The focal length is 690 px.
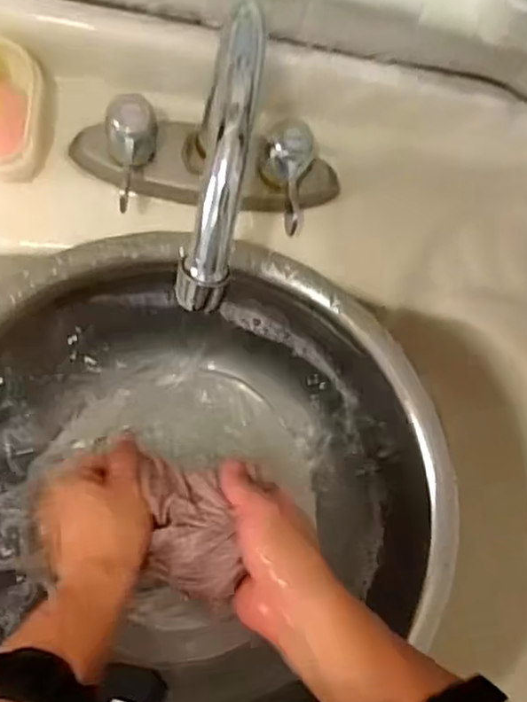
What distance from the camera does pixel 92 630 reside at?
0.37 metres

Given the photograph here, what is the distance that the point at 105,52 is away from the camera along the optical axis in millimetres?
499

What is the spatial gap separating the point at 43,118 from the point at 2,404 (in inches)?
7.58

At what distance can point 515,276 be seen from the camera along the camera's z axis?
1.775ft

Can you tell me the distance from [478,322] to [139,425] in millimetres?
271

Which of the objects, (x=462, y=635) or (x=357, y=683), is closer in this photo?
(x=357, y=683)

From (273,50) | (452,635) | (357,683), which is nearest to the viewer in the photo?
(357,683)

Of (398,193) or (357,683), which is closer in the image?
(357,683)

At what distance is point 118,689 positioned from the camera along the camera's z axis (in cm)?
33.7

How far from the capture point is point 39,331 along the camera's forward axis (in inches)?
19.59

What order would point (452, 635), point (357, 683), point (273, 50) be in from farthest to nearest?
point (452, 635)
point (273, 50)
point (357, 683)

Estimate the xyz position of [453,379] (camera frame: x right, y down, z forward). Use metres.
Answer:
(0.154, 0.028, 0.569)

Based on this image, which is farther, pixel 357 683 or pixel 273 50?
pixel 273 50

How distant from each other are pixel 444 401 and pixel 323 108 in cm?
23.9

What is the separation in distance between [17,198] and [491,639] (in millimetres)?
491

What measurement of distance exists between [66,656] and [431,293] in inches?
14.23

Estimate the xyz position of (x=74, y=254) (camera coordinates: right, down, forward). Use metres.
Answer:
(-0.128, -0.060, 0.485)

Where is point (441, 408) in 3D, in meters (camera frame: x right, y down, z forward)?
(0.147, 0.051, 0.575)

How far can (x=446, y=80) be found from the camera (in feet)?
1.68

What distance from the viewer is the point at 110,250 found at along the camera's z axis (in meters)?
0.49

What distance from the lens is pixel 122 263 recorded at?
1.629 feet

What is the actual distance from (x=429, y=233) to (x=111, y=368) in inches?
9.88

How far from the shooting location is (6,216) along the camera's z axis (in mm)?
488
